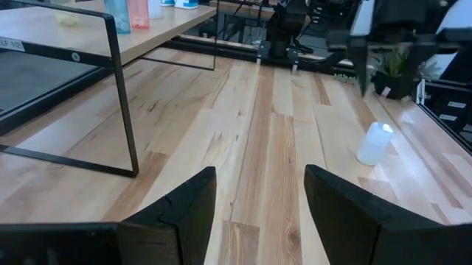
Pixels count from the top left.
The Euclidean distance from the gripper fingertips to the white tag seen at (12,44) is 10 inches.
